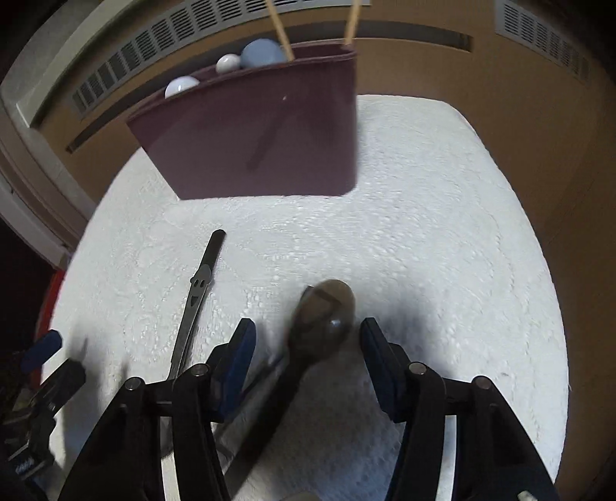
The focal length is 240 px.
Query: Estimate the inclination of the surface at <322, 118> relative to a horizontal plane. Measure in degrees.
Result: 90°.
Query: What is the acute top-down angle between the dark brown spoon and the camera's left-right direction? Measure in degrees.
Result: 65°.
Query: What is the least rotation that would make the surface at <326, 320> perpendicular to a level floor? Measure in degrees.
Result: 88°.
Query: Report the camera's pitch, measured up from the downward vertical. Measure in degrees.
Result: 34°.
